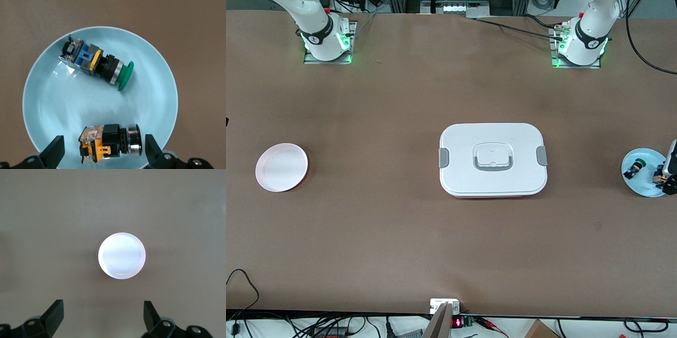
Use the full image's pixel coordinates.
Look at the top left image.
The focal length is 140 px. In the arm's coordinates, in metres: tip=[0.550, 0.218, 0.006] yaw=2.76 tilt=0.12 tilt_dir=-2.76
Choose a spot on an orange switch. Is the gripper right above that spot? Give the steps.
Orange switch: at (107, 143)
Where the gripper would land: (105, 137)
Gap right in the picture: about 0.002 m
Gap up in the picture: about 0.001 m
Picture right, in the arm's axes = (cos(yaw), sin(yaw)) = (cos(2.76), sin(2.76)) = (-0.928, 0.372)
Picture up, in the arm's axes = (-sin(yaw), cos(yaw)) = (-0.372, -0.928)
Move = gap right * picture right + gap up * picture up = 0.002 * (-0.928, 0.372) + 0.001 * (-0.372, -0.928) = (-0.002, 0.000) m
New position = tip + move = (0.550, 0.218) + (-0.002, 0.000) = (0.548, 0.218) m
Length of the move = sqrt((-0.002)^2 + 0.000^2) = 0.002 m
Lined up (within 0.02 m)? 0.002 < 0.02, so yes
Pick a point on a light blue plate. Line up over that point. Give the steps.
Light blue plate: at (52, 105)
Where the gripper would land: (105, 137)
Gap right in the picture: about -0.066 m
Gap up in the picture: about 0.038 m
Picture right, in the arm's axes = (cos(yaw), sin(yaw)) = (cos(2.76), sin(2.76)) = (-0.928, 0.372)
Picture up, in the arm's axes = (-sin(yaw), cos(yaw)) = (-0.372, -0.928)
Move = gap right * picture right + gap up * picture up = -0.066 * (-0.928, 0.372) + 0.038 * (-0.372, -0.928) = (0.047, -0.060) m
New position = tip + move = (0.550, 0.218) + (0.047, -0.060) = (0.597, 0.158) m
Length of the move = sqrt(0.047^2 + (-0.060)^2) = 0.076 m
Already lined up (within 0.02 m)? 0.076 >= 0.02, so no
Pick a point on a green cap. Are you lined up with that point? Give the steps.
Green cap: at (124, 75)
Where the gripper would land: (105, 137)
Gap right in the picture: about 0.023 m
Gap up in the picture: about 0.074 m
Picture right, in the arm's axes = (cos(yaw), sin(yaw)) = (cos(2.76), sin(2.76)) = (-0.928, 0.372)
Picture up, in the arm's axes = (-sin(yaw), cos(yaw)) = (-0.372, -0.928)
Move = gap right * picture right + gap up * picture up = 0.023 * (-0.928, 0.372) + 0.074 * (-0.372, -0.928) = (-0.049, -0.060) m
New position = tip + move = (0.550, 0.218) + (-0.049, -0.060) = (0.501, 0.158) m
Length of the move = sqrt((-0.049)^2 + (-0.060)^2) = 0.077 m
Lined up (within 0.02 m)? 0.077 >= 0.02, so no
